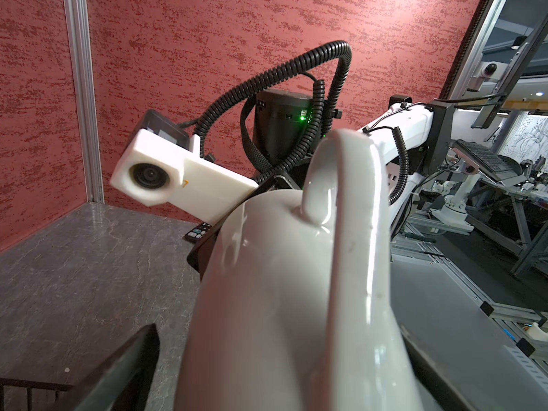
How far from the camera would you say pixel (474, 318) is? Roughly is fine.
approximately 65 centimeters

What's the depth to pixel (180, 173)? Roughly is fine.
approximately 14 centimeters

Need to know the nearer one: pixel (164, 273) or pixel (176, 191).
pixel (176, 191)

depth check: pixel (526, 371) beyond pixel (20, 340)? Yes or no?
yes

